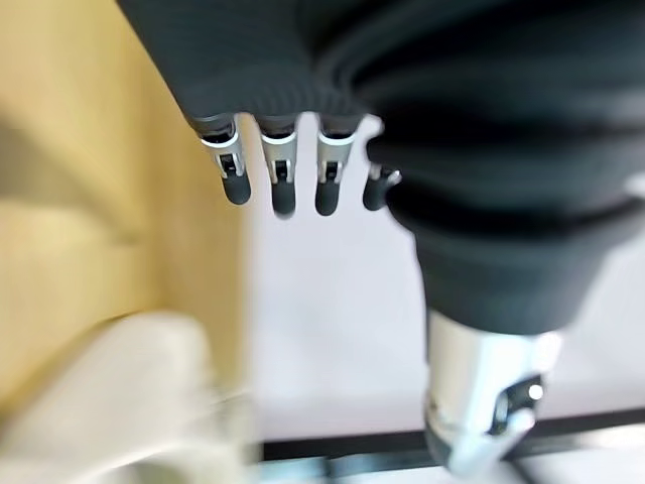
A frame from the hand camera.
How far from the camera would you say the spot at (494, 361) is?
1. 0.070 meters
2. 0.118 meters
1. 0.070 meters
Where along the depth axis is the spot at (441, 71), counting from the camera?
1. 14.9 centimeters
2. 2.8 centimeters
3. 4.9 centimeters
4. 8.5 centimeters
3. 4.9 centimeters
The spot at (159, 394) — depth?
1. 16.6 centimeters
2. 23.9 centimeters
1. 16.6 centimeters
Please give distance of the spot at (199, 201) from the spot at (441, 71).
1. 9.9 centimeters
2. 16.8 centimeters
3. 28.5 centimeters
2. 16.8 centimeters
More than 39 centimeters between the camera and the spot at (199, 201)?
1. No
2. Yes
1. No
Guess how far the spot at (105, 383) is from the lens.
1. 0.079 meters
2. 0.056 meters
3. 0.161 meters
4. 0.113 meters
3. 0.161 meters
